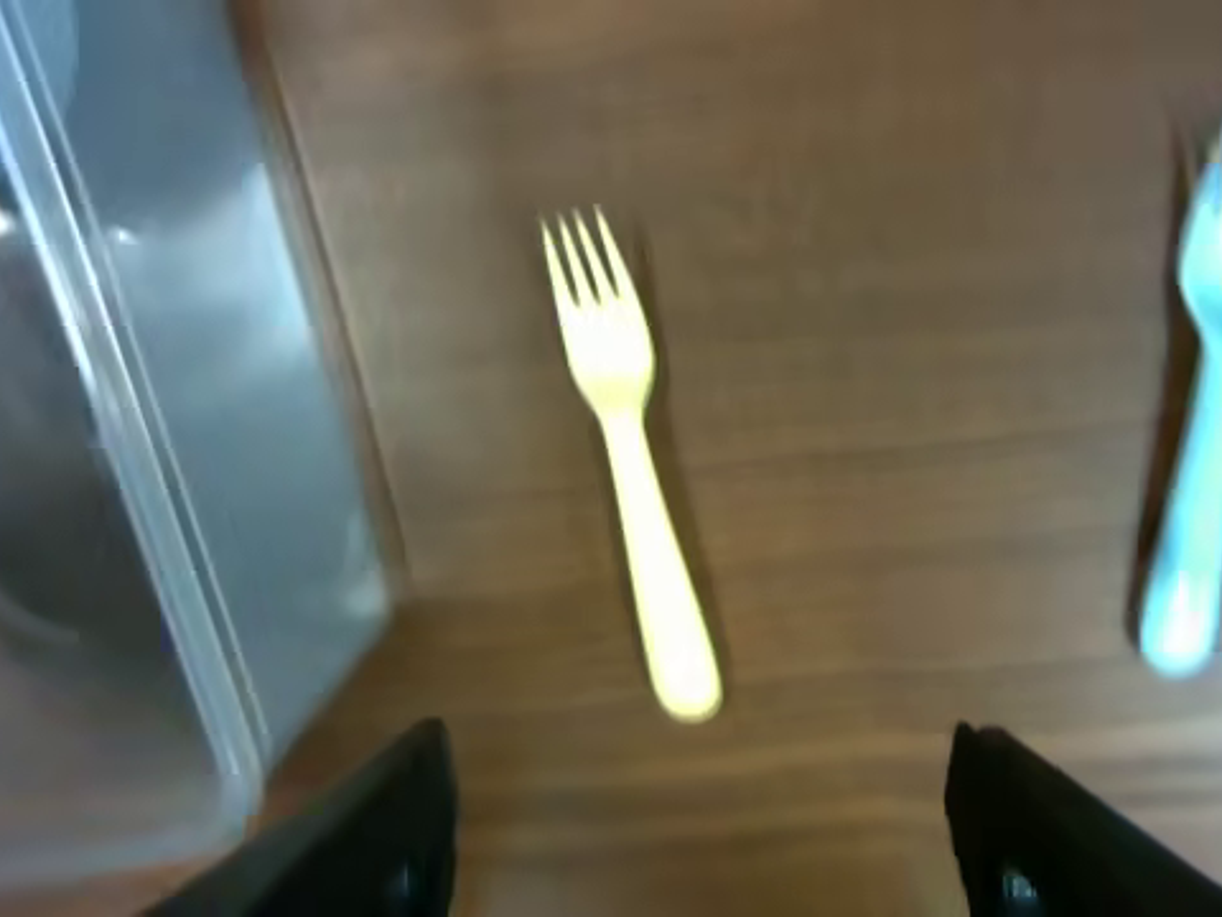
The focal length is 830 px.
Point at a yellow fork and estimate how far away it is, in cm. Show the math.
Position in the image: (637, 459)
Edge pixels: (575, 209), (703, 720)
Size in the image = sqrt((703 - 575)**2 + (720 - 209)**2) = 527 px
Actual size ~ 16.7 cm
Depth = focal length * actual size / size in the image = 830 * 16.7 / 527 = 26.3 cm
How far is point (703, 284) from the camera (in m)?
0.243
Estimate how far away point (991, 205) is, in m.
0.231
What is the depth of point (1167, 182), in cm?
22.6
